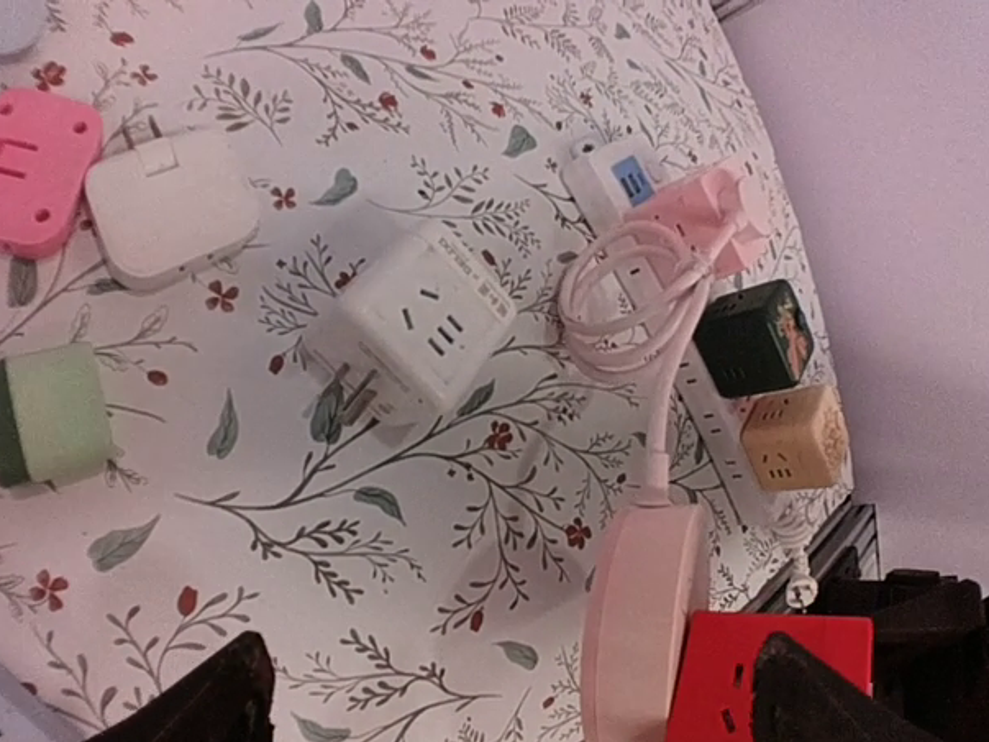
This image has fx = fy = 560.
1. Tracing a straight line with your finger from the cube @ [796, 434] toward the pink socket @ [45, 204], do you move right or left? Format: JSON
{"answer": "left"}
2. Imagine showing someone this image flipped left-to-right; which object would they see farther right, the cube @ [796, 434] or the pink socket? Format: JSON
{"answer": "the pink socket"}
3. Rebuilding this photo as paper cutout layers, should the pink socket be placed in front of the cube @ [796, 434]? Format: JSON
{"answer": "yes"}
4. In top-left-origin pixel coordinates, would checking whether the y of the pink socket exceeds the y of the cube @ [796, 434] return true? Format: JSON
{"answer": "no"}
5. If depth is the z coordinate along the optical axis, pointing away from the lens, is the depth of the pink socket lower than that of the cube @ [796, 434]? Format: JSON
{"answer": "yes"}
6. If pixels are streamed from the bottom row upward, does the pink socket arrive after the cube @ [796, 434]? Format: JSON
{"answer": "yes"}
